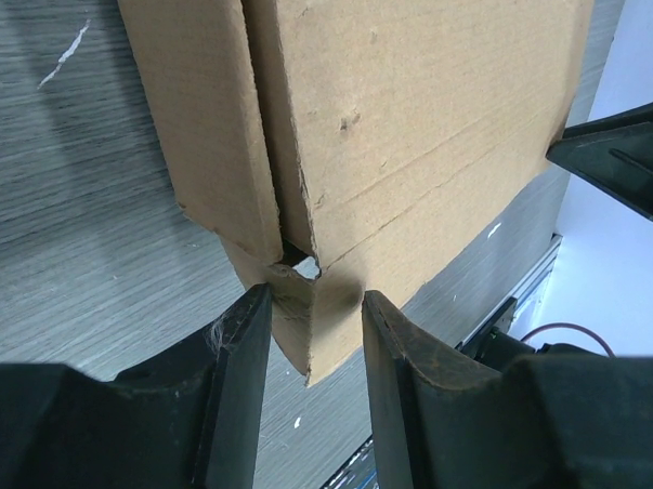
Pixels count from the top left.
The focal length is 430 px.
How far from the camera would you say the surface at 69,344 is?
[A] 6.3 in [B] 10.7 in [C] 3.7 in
A
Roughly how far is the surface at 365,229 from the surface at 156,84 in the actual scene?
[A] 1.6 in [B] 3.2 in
B
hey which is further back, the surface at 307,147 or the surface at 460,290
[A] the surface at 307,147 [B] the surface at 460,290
B
